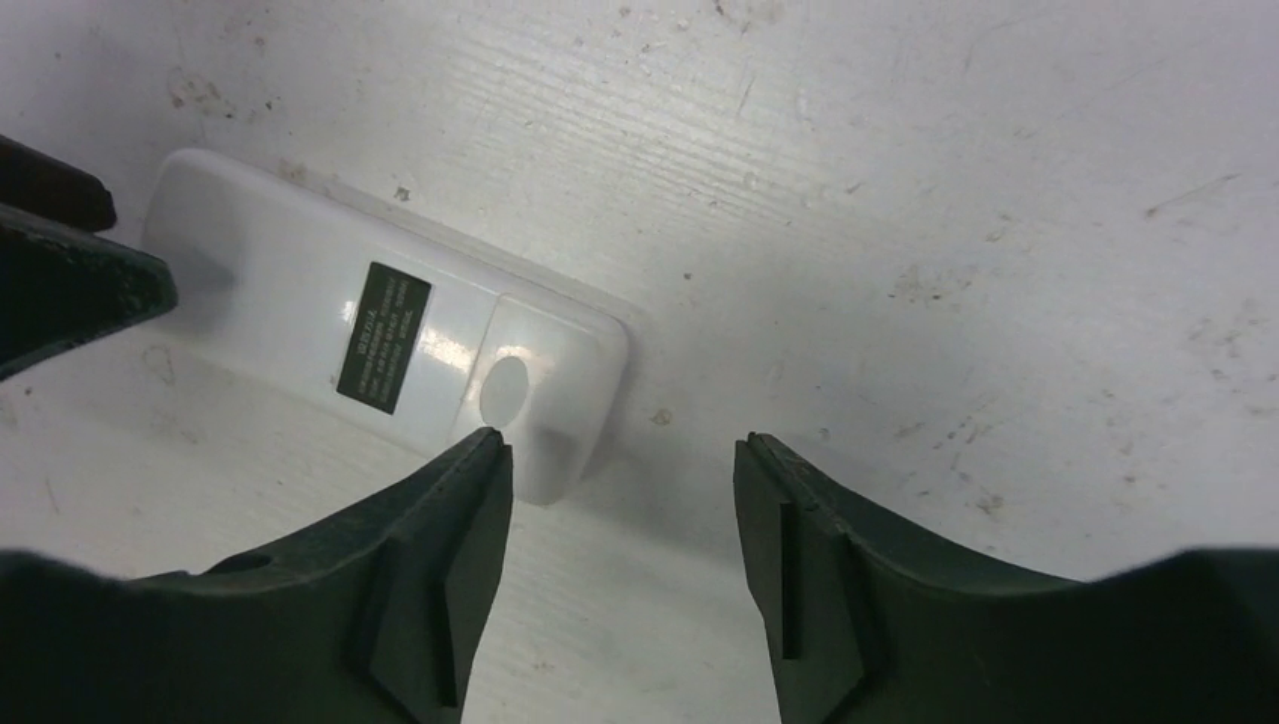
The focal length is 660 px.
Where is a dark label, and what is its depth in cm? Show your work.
Location: (397, 293)
Edges: (364, 401), (402, 272)
Size in pixels = sqrt((402 - 364)^2 + (401 - 272)^2) = 134 px
Real size ≈ 3.6 cm
Depth = focal length * real size / size in pixels = 660 * 3.6 / 134 = 17.7 cm
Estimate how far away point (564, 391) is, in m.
0.170
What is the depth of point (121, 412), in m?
0.204
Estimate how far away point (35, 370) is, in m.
0.205
